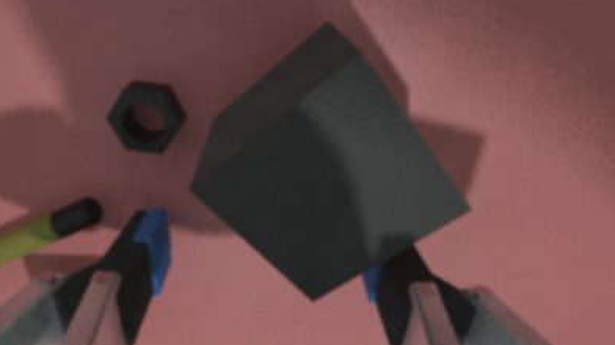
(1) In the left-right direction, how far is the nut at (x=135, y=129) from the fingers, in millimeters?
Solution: Left by 41 millimeters
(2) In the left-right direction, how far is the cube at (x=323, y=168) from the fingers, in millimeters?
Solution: Right by 13 millimeters
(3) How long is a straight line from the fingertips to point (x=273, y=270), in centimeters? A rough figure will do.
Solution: 2 centimeters
